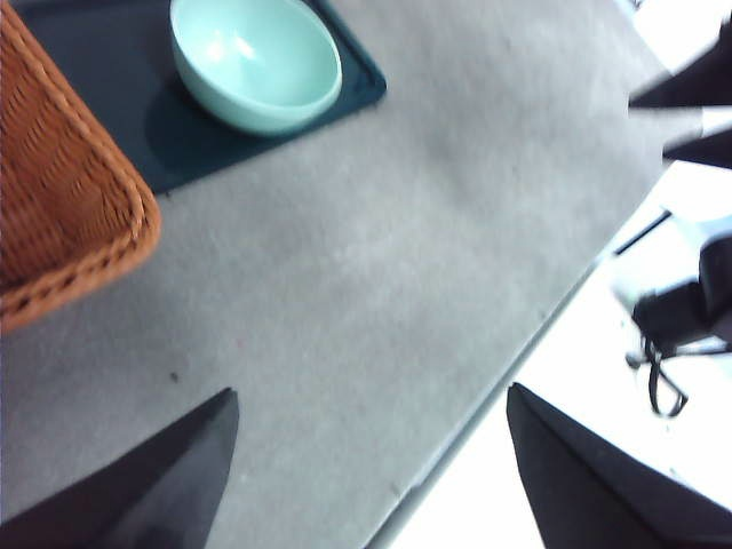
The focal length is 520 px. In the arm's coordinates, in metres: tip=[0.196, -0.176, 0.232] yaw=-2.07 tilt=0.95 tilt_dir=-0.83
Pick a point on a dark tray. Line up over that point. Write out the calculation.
Dark tray: pixel (138, 148)
Spot straight below the gripper: (217, 501)
Error right in the picture ≈ -0.087 m
Error up in the picture ≈ 0.211 m
Picture right, in the arm's axes = (cos(yaw), sin(yaw)) = (cos(-2.07), sin(-2.07)) = (-0.479, -0.878)
Picture up, in the arm's axes = (-sin(yaw), cos(yaw)) = (0.878, -0.479)
Move = error right × picture right + error up × picture up = -0.087 × (-0.479, -0.878) + 0.211 × (0.878, -0.479) = (0.227, -0.025) m
Target = tip + move = (0.196, -0.176) + (0.227, -0.025) = (0.423, -0.201) m
Length of the move = √(0.227² + (-0.025)²) = 0.228 m
Already lined up (within 0.02 m)? 0.228 ≥ 0.02, so no
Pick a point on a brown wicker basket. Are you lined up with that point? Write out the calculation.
Brown wicker basket: pixel (58, 216)
Spot straight below the gripper: (217, 501)
Error right in the picture ≈ -0.115 m
Error up in the picture ≈ 0.142 m
Picture right, in the arm's axes = (cos(yaw), sin(yaw)) = (cos(-2.07), sin(-2.07)) = (-0.479, -0.878)
Picture up, in the arm's axes = (-sin(yaw), cos(yaw)) = (0.878, -0.479)
Move = error right × picture right + error up × picture up = -0.115 × (-0.479, -0.878) + 0.142 × (0.878, -0.479) = (0.180, 0.033) m
Target = tip + move = (0.196, -0.176) + (0.180, 0.033) = (0.376, -0.143) m
Length of the move = √(0.180² + 0.033²) = 0.183 m
Lined up (within 0.02 m)? 0.183 ≥ 0.02, so no
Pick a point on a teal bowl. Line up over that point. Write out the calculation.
Teal bowl: pixel (255, 61)
Spot straight below the gripper: (217, 501)
Error right in the picture ≈ -0.023 m (measured in the arm's xy plane; from this camera angle, the point appears right of the landing spot)
Error up in the picture ≈ 0.326 m
Picture right, in the arm's axes = (cos(yaw), sin(yaw)) = (cos(-2.07), sin(-2.07)) = (-0.479, -0.878)
Picture up, in the arm's axes = (-sin(yaw), cos(yaw)) = (0.878, -0.479)
Move = error right × picture right + error up × picture up = -0.023 × (-0.479, -0.878) + 0.326 × (0.878, -0.479) = (0.297, -0.136) m
Target = tip + move = (0.196, -0.176) + (0.297, -0.136) = (0.493, -0.312) m
Length of the move = √(0.297² + (-0.136)²) = 0.327 m
Already lined up (within 0.02 m)? 0.327 ≥ 0.02, so no
